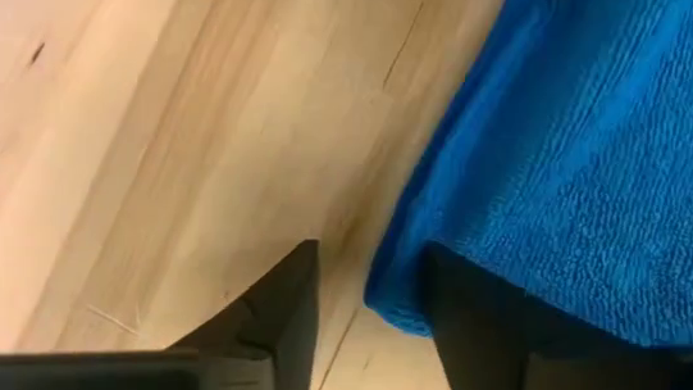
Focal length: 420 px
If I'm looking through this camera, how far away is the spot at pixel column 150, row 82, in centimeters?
8.7
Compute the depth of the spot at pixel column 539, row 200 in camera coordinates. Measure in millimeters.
100
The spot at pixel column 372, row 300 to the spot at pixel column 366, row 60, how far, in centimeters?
5.4
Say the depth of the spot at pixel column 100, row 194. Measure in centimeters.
8.6
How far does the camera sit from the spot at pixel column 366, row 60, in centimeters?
9.3
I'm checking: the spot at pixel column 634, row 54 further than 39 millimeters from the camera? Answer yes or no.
yes
